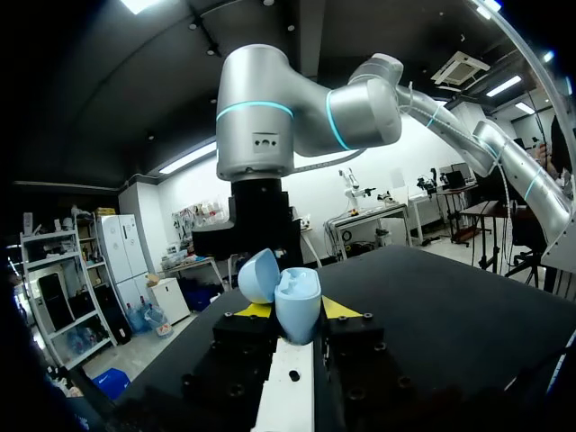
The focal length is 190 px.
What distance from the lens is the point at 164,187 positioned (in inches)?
126.73

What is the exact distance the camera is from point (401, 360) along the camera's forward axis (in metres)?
0.161

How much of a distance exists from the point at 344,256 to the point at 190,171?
320.6cm

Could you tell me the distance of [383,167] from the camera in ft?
9.707

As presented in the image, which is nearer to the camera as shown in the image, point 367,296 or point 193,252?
point 367,296

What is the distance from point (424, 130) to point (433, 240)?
7.377 ft

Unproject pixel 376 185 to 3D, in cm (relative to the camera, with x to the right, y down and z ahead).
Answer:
(127.0, -68.6, 297.9)

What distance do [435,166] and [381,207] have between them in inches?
74.45

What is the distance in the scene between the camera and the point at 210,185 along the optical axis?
3.158 meters

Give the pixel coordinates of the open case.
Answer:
(294,290)

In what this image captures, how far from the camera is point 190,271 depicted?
9.738ft

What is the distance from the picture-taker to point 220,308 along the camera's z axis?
495mm

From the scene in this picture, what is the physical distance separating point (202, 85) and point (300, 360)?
3288 millimetres

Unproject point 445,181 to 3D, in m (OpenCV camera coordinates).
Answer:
(2.359, -0.742, 2.399)

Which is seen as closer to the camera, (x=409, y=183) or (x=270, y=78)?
(x=270, y=78)

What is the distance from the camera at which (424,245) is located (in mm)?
2486

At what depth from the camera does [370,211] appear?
2201 mm

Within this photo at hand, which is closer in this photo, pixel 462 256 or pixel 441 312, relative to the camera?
pixel 441 312
